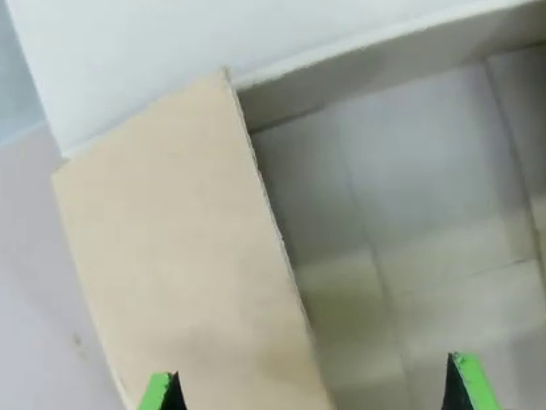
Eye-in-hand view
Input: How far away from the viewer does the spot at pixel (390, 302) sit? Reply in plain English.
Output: Depth: 11.2 in.
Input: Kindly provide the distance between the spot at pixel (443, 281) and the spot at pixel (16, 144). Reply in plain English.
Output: ~13.2 in
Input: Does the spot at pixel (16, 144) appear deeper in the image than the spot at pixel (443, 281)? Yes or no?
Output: Yes.
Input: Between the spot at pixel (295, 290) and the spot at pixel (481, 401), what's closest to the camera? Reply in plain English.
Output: The spot at pixel (481, 401) is nearer the lens.
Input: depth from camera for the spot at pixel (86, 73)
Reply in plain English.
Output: Somewhere near 8.3 in.
